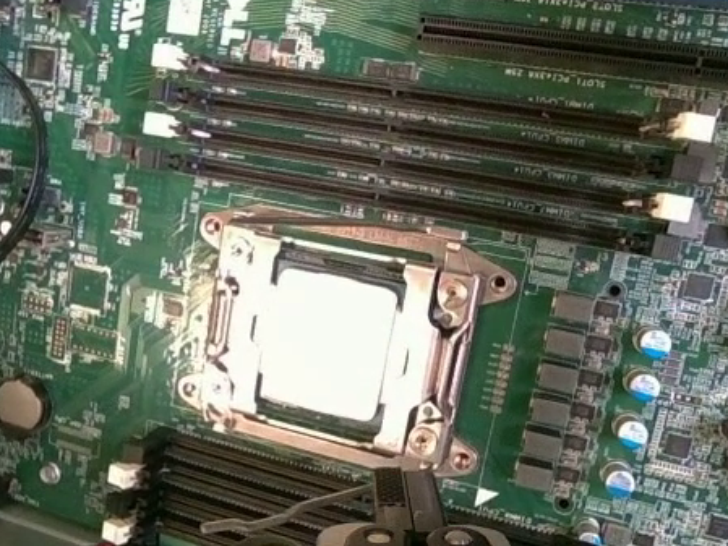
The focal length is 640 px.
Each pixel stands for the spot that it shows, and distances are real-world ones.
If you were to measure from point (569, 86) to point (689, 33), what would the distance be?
0.033 meters

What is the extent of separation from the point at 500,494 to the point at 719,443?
0.212 ft

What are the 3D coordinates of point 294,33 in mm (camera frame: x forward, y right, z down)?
(201, -22, -75)

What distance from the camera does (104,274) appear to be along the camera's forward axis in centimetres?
22.3

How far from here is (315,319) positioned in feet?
0.648

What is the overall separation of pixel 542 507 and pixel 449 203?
97 mm

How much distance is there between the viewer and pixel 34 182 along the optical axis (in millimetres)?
203

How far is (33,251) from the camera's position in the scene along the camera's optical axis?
23.0 cm

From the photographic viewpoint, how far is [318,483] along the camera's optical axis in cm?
20.5

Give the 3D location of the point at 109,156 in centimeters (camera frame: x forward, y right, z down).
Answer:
(21.9, -8.7, -4.0)

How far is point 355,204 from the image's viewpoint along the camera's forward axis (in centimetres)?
19.8

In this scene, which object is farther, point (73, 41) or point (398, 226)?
point (73, 41)

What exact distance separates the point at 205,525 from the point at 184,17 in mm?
170

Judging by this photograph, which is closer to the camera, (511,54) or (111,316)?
(511,54)

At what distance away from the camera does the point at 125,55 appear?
21.5cm

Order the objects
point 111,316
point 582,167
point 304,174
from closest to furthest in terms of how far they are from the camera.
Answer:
point 582,167, point 304,174, point 111,316

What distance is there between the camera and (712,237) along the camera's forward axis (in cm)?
17.7
